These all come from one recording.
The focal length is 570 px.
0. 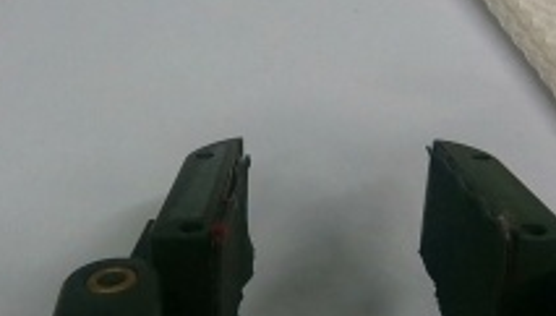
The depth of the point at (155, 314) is 6.4 cm.
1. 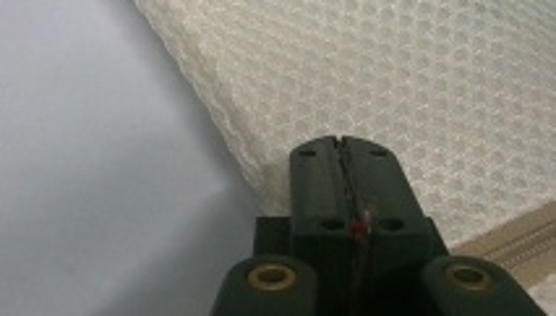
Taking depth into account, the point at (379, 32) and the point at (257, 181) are 4.9 cm apart.
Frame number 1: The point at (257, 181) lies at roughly 11.5 cm from the camera.
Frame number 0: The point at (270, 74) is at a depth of 15.0 cm.
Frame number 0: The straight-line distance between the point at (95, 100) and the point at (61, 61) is 1.7 cm.
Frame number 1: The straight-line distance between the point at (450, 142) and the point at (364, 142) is 3.2 cm.
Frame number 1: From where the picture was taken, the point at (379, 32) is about 13.5 cm away.
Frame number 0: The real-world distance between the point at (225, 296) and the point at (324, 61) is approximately 8.8 cm.
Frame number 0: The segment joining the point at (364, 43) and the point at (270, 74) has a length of 2.8 cm.
